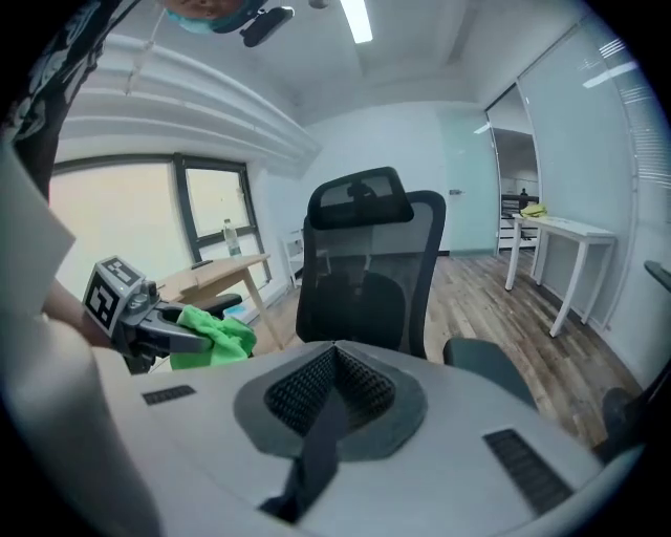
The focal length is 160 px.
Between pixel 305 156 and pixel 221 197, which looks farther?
pixel 305 156

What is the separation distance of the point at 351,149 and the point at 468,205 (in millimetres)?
2034

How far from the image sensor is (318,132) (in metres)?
2.239

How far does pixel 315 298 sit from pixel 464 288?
65.23 inches

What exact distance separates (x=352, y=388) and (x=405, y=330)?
0.406m

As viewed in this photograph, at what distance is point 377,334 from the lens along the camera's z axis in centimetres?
47.3

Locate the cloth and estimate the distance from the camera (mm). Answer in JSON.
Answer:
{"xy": [226, 342], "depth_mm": 176}

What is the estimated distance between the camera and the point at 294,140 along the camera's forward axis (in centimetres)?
177.6

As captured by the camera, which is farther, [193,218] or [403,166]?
[403,166]

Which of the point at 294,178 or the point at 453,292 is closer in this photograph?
the point at 453,292

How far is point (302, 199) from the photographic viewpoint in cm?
265.5

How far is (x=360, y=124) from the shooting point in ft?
6.697

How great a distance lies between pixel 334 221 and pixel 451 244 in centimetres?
251.4

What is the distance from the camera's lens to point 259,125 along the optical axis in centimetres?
125.1

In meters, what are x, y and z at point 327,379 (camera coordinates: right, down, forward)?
(-0.006, 0.076, 0.090)

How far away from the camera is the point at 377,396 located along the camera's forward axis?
2.56 inches

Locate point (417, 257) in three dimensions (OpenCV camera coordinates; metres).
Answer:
(0.233, -0.013, 0.431)

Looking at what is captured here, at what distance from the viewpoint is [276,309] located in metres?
1.700
